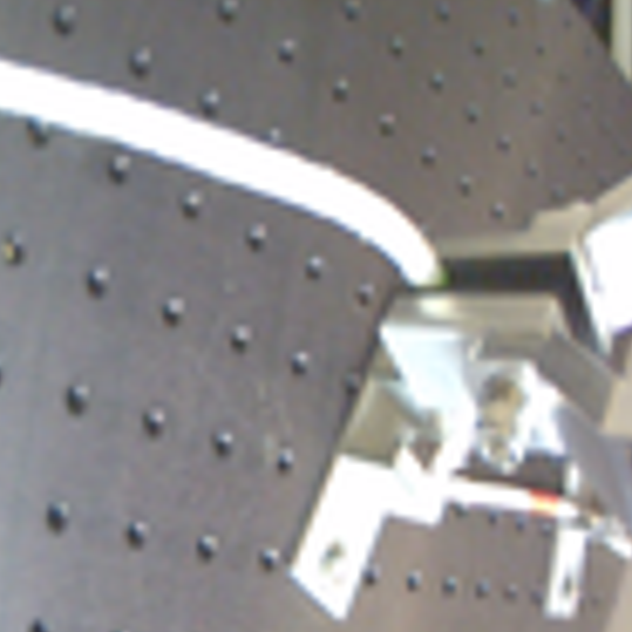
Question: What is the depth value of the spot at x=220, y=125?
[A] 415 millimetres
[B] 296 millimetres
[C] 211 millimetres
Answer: [C] 211 millimetres

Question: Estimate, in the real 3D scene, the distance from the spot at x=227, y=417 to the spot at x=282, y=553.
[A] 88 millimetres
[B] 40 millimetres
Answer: [B] 40 millimetres

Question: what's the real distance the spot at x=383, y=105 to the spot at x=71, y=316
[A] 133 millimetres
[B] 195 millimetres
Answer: [A] 133 millimetres

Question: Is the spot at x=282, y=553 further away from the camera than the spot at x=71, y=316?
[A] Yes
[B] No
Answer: [A] Yes

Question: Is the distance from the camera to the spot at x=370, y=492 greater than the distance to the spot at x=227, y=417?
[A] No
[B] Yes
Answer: [B] Yes

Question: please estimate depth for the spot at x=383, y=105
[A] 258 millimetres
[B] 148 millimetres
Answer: [A] 258 millimetres

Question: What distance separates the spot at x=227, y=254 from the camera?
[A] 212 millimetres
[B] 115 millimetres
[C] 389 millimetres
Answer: [A] 212 millimetres

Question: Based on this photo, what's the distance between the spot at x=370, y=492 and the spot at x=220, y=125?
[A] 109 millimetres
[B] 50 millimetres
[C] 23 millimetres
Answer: [A] 109 millimetres

